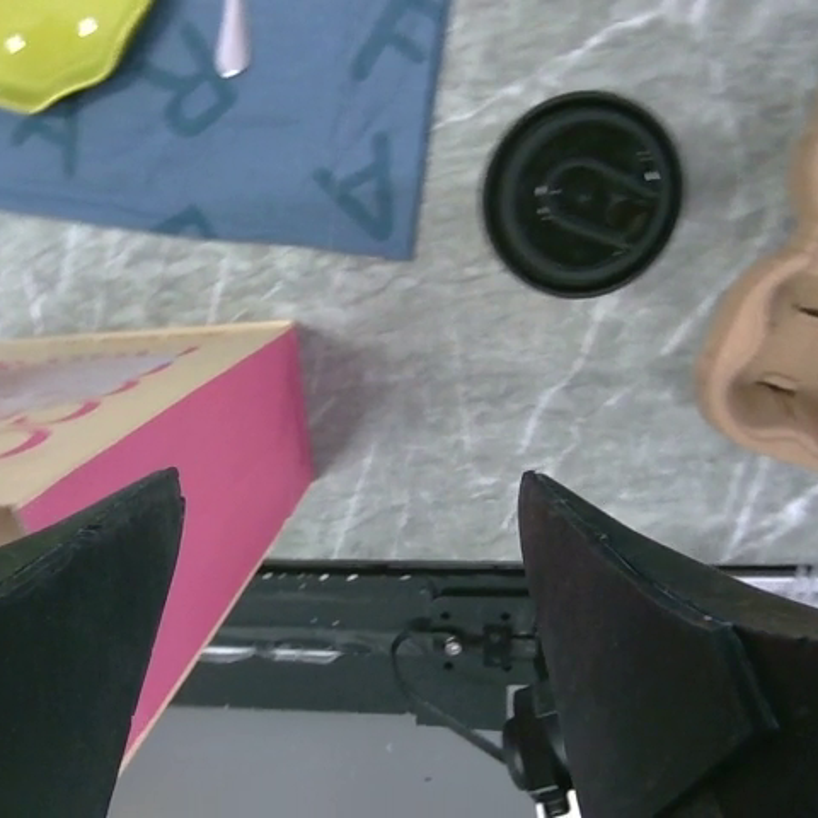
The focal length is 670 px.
Input: Where in the image do you see a takeout coffee, and how far from the camera (in meters)? Don't guess: give "can't see it" if it isn't shown.
Output: (581, 193), 0.288 m
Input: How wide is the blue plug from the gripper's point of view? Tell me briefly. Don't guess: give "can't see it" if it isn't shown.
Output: can't see it
Input: Point to the marble table. Don't guess: give "can't see it" if it isn't shown.
Output: (495, 394)
